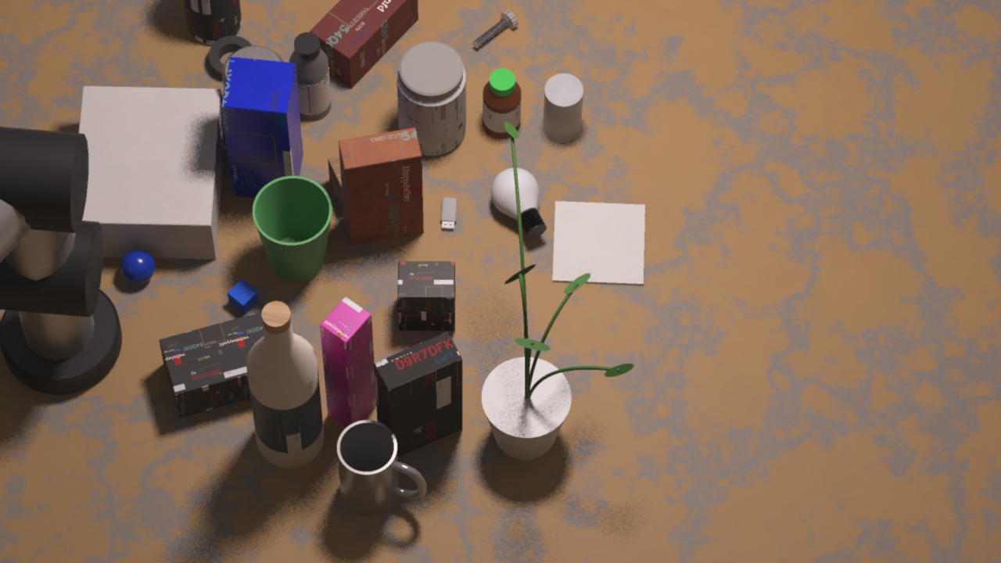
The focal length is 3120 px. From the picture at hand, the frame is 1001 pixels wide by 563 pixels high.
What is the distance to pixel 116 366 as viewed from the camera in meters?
3.552

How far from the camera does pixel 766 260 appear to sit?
3.625m

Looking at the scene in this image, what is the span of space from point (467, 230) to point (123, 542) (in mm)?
547

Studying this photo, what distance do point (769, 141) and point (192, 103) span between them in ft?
2.234

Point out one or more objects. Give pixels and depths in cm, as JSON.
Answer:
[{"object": "bottle", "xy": [285, 392], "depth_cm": 332.8}, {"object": "ball", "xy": [138, 267], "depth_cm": 357.0}]

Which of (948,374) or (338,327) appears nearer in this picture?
(338,327)

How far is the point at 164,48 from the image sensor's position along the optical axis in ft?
12.314

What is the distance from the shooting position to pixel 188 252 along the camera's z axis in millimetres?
3603

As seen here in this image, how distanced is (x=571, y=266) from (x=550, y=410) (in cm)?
24.4

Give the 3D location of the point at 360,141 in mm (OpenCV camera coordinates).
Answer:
(-156, -156, 3488)

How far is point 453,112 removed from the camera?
361.1cm

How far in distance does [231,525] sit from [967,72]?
1.045 meters

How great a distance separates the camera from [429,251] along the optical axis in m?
3.626

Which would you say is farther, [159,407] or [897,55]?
[897,55]

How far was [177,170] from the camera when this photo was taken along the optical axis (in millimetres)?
3580

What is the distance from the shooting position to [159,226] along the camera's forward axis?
3.550m

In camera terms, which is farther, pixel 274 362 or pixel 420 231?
pixel 420 231

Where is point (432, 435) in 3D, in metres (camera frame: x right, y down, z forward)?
(-0.076, 0.172, 3.494)
